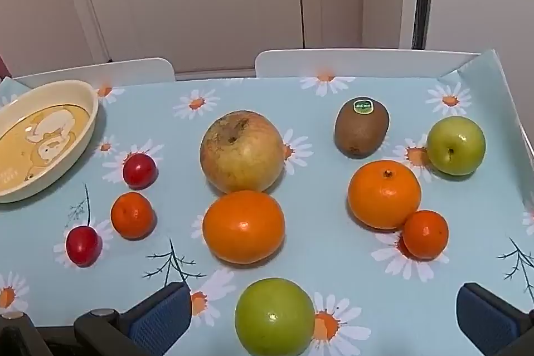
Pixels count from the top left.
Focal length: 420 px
Input: Sweeping a vertical line from the image's left edge toward its right, would it reach the kiwi before the small red fruit at pixel 140,169?
Output: no
Input: Looking from the camera, where would a wedge on the small red fruit at pixel 140,169 stop it from drifting sideways into the kiwi, left or right?
Output: right
Input: To find the cream bowl at pixel 34,156 in a copy of this photo rotated 180 degrees, should you look on the right or left?
Output: right
Input: Is a small leftward camera yaw a good way to centre the cream bowl at pixel 34,156?
Output: yes
